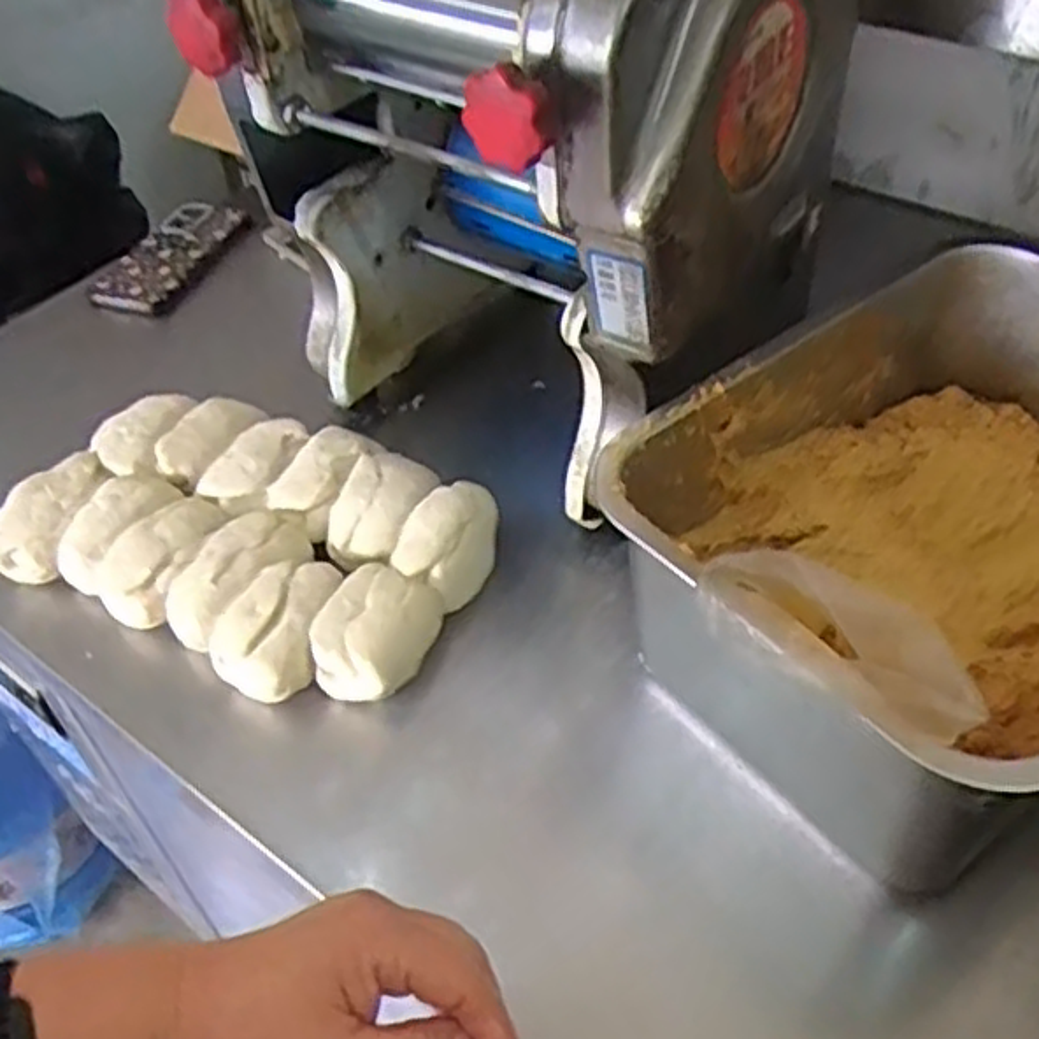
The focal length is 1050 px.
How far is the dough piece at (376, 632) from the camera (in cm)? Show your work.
Opposite edges: (374, 563), (374, 701)
True size ≈ 8.3 cm
Apparent size = 701 - 563 = 138 px
Depth = focal length × true size / apparent size = 1050 × 8.3 / 138 = 63.2 cm
